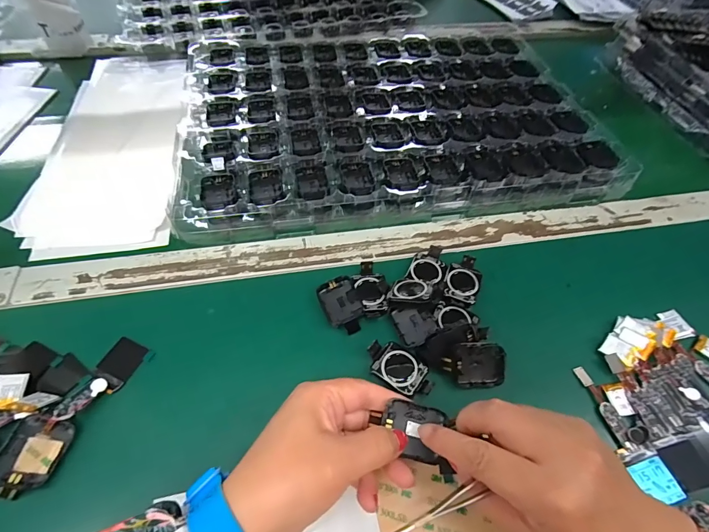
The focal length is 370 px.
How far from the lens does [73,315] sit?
1.016 ft

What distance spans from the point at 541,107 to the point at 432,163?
0.201 meters

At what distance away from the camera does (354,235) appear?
0.378 meters

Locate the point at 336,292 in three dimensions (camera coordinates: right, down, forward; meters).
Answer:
(-0.016, 0.023, 0.329)

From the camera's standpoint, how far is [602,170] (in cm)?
40.8

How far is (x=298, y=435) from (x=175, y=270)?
8.54 inches

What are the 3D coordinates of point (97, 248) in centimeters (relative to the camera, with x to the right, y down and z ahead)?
(-24.8, -1.6, 35.8)

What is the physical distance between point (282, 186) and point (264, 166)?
3.6cm

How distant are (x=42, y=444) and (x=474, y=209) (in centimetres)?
41.3

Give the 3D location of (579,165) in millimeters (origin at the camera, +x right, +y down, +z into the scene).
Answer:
(246, -110, 407)

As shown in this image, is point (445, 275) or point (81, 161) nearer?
point (445, 275)

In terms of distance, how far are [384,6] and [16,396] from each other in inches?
29.73

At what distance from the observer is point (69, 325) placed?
11.98 inches

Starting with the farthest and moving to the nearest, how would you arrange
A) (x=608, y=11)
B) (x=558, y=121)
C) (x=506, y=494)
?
(x=608, y=11)
(x=558, y=121)
(x=506, y=494)

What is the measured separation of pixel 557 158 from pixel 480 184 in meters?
0.103

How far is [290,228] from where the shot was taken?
366 mm

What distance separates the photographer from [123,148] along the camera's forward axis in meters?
0.452

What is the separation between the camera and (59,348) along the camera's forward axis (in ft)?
0.964

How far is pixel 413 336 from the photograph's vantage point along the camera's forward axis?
0.309 metres

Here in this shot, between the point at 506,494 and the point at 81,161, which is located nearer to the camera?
the point at 506,494

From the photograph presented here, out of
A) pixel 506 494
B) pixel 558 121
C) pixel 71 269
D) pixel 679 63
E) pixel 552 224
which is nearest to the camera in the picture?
pixel 506 494

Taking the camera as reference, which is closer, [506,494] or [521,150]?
[506,494]

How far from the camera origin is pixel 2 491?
0.760ft
